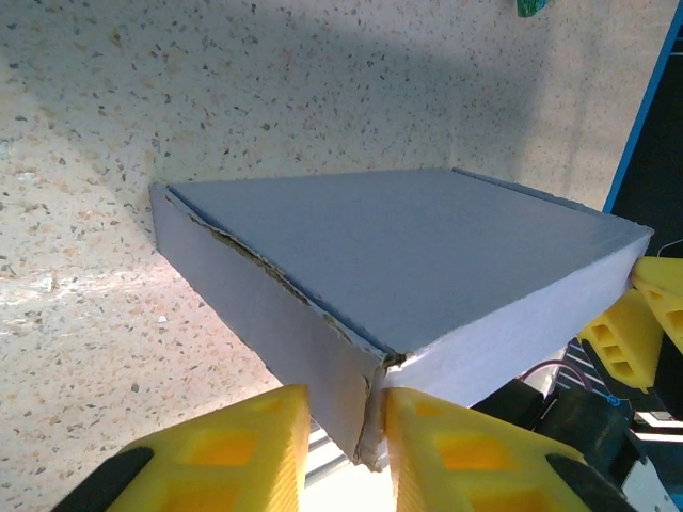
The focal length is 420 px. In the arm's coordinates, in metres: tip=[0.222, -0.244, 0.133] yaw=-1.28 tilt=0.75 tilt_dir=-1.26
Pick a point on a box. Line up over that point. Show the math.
Box: pixel (432, 282)
Where the gripper would land: (328, 392)
Offset right in the picture ≈ 0.041 m
Offset up in the picture ≈ 0.013 m
Picture right, in the arm's axes = (cos(yaw), sin(yaw)) = (cos(-1.28), sin(-1.28)) = (0.287, -0.958)
Picture up, in the arm's axes = (-sin(yaw), cos(yaw)) = (0.958, 0.287)
Move = offset right × picture right + offset up × picture up = 0.041 × (0.287, -0.958) + 0.013 × (0.958, 0.287) = (0.024, -0.036) m
Target = tip + move = (0.222, -0.244) + (0.024, -0.036) = (0.246, -0.280) m
Distance to move = √(0.024² + (-0.036)²) = 0.043 m
Lined up already (within 0.02 m)? 0.043 ≥ 0.02, so no
